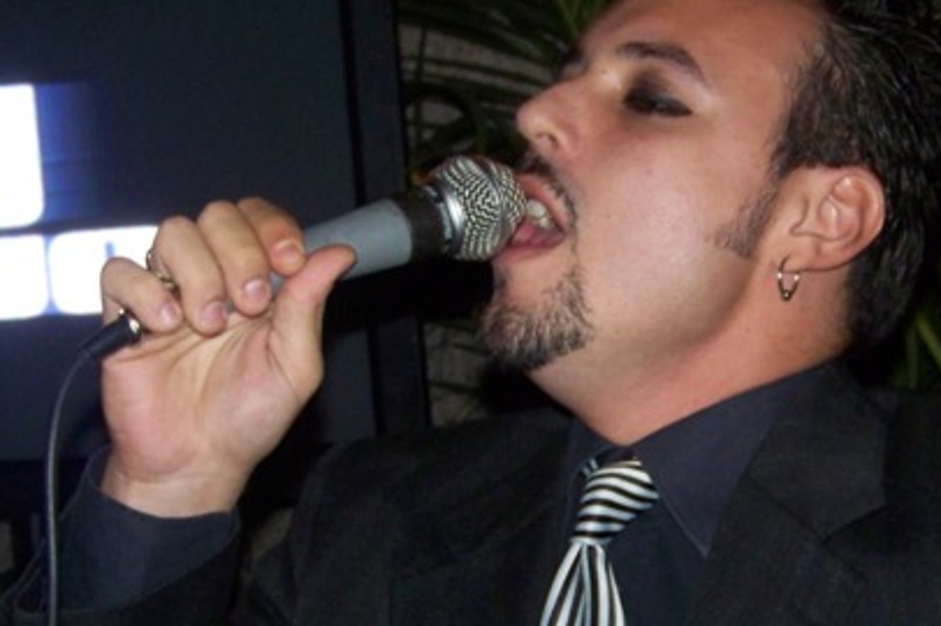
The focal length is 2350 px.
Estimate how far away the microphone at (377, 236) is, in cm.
107.9
